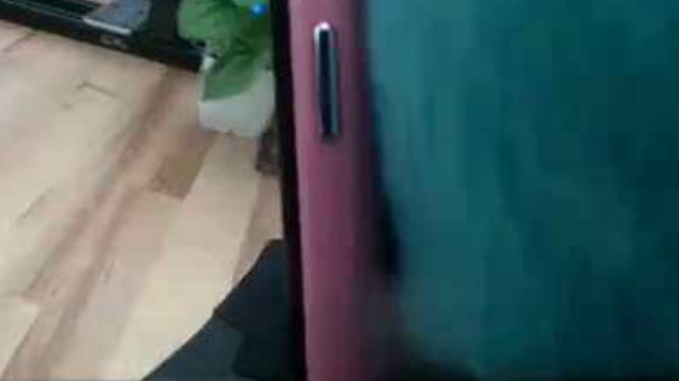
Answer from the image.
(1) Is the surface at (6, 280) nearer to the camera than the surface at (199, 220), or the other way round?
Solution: the surface at (6, 280)
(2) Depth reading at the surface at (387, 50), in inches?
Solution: approximately 2.6 in
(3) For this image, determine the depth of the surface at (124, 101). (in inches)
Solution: approximately 19.0 in
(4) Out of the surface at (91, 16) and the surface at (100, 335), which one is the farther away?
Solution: the surface at (91, 16)
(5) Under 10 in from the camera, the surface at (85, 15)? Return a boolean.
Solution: false
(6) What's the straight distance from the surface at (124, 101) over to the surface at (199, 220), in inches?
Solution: approximately 6.7 in
